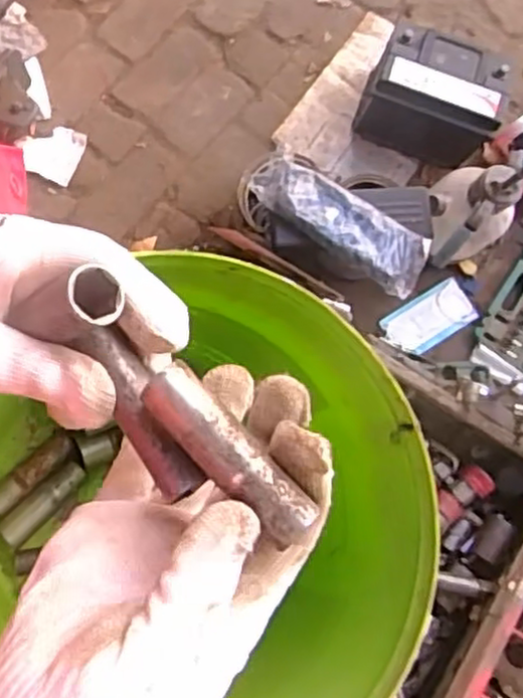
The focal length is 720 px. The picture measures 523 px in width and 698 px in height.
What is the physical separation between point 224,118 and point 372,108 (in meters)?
0.28

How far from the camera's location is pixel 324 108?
142.1 centimetres

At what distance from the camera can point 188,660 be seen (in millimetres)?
248

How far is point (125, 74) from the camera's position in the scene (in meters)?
1.36

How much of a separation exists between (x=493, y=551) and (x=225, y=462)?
1.488 ft

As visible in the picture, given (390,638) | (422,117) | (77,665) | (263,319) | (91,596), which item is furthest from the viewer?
(422,117)

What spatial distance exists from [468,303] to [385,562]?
103.4cm

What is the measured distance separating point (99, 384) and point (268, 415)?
66 millimetres

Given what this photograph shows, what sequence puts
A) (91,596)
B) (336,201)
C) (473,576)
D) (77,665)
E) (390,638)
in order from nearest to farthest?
(77,665) → (91,596) → (390,638) → (473,576) → (336,201)

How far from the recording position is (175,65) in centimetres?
137.4

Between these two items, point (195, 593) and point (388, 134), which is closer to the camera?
point (195, 593)

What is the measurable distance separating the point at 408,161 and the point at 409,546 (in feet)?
3.76

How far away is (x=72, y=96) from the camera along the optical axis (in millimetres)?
1349

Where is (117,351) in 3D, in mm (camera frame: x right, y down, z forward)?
(-59, 1, 288)

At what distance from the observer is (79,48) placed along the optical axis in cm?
135.8

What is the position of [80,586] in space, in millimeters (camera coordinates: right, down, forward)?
(-69, 89, 276)

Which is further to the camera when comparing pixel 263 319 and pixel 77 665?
pixel 263 319

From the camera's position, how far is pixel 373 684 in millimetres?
370

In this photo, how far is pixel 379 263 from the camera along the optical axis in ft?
3.83

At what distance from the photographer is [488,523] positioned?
0.65 m

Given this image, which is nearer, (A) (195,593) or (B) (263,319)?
(A) (195,593)

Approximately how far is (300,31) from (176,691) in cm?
143.2

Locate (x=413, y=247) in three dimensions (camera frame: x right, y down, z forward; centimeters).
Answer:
(23.9, -16.4, 117.9)
